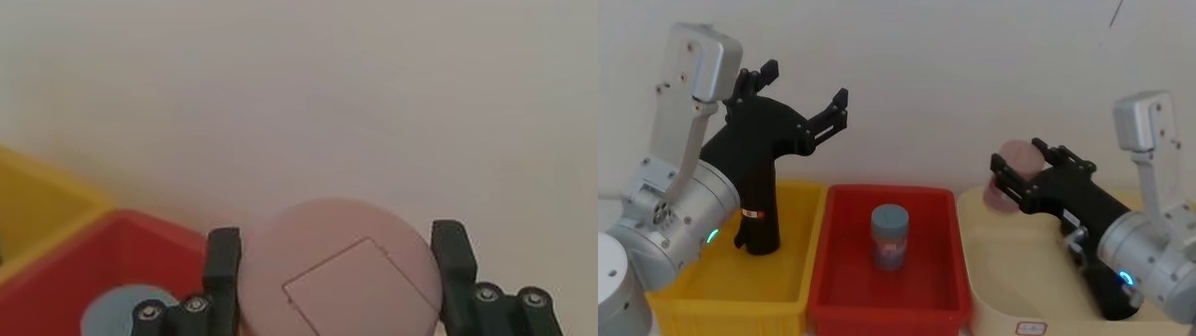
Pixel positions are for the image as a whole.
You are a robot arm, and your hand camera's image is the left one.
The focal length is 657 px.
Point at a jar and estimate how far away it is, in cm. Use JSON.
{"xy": [332, 302], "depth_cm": 15.3}
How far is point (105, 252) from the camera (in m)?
0.416
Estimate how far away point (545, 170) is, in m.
0.315
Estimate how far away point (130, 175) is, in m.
0.485
